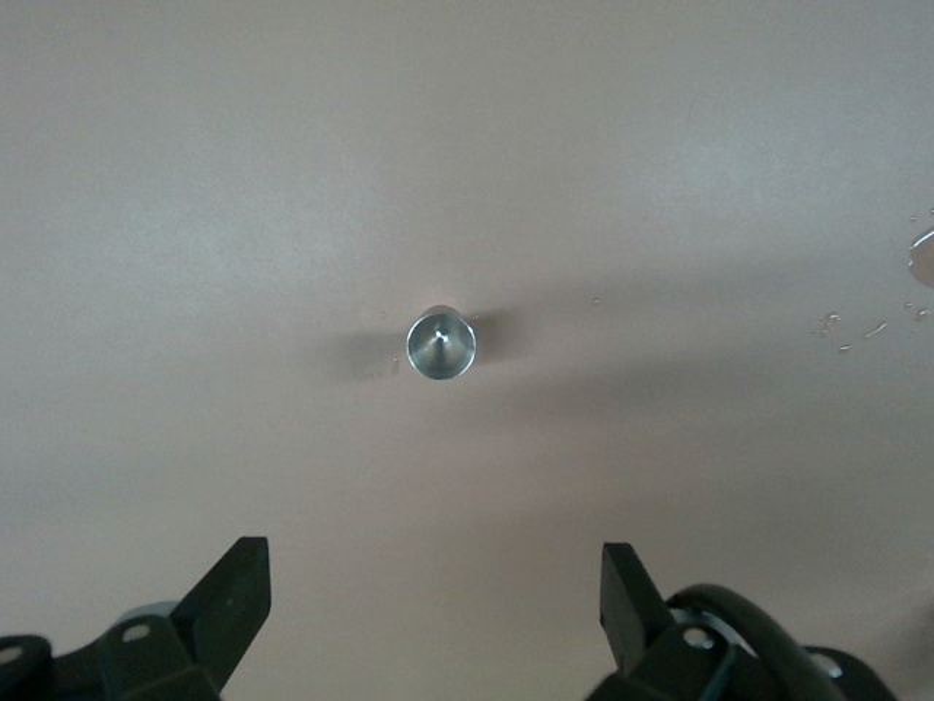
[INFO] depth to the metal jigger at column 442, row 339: 40 centimetres
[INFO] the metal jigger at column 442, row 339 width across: 5 centimetres
